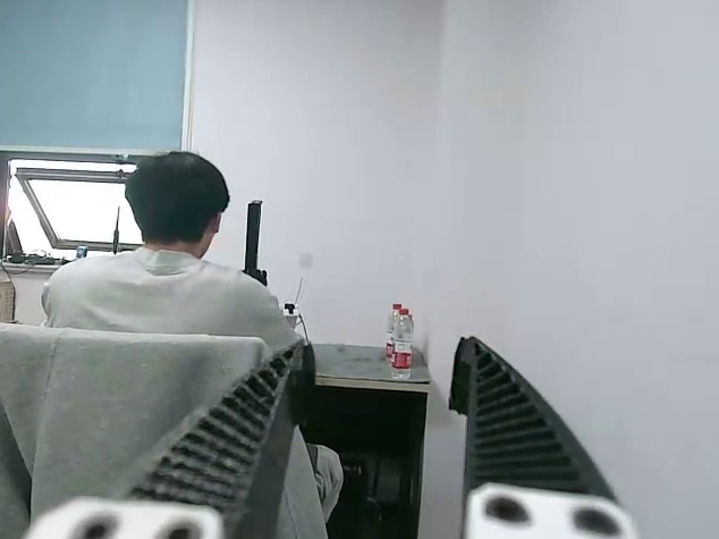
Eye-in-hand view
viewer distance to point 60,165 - 2.13 meters
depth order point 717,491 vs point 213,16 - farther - Point 213,16
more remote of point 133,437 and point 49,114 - Point 49,114
